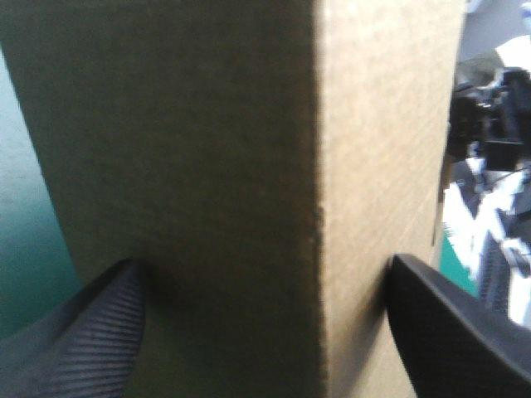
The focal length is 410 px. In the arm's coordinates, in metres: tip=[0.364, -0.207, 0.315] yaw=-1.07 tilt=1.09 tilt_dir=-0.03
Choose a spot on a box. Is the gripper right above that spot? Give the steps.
Box: pixel (250, 166)
Where the gripper would land: (267, 286)
Gap right in the picture ≈ -0.036 m
Gap up in the picture ≈ 0.011 m
Picture right, in the arm's axes = (cos(yaw), sin(yaw)) = (cos(-1.07), sin(-1.07)) = (0.480, -0.877)
Picture up, in the arm's axes = (-sin(yaw), cos(yaw)) = (0.877, 0.480)
Move = gap right × picture right + gap up × picture up = -0.036 × (0.480, -0.877) + 0.011 × (0.877, 0.480) = (-0.008, 0.037) m
Goal = tip + move = (0.364, -0.207) + (-0.008, 0.037) = (0.356, -0.170) m
Length of the move = √((-0.008)² + 0.037²) = 0.038 m
Lined up (within 0.02 m)? 0.038 ≥ 0.02, so no
